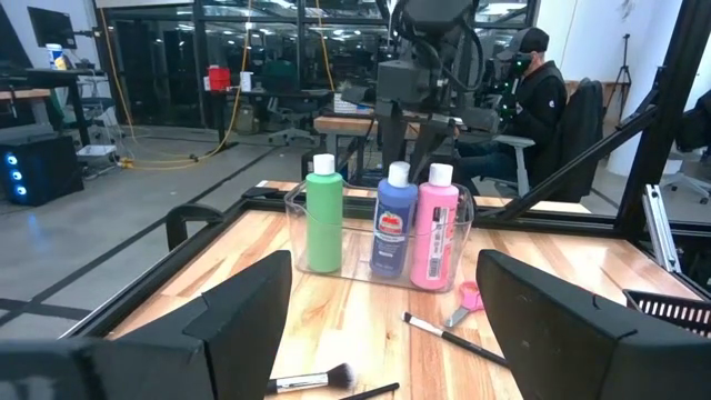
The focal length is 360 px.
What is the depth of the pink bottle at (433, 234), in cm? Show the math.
Real span ≈ 16.6 cm
Endpoints: (427, 289), (442, 164)
Apparent span = √((442 - 427)² + (289 - 164)²) = 126 px
Distance = focal length × real span / apparent span = 360 × 16.6 / 126 = 47.4 cm
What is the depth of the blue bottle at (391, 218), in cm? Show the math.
Real span ≈ 4.5 cm
Endpoints: (376, 217), (411, 221)
Apparent span = √((411 - 376)² + (221 - 217)²) = 35 px
Distance = focal length × real span / apparent span = 360 × 4.5 / 35 = 46.3 cm
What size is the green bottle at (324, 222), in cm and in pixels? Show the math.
Real span ≈ 16.7 cm
Endpoints: (324, 155), (324, 272)
Apparent span = 272 - 155 = 117 px
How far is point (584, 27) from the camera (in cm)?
385.2
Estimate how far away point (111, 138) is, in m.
4.020
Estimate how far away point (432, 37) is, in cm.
36.9
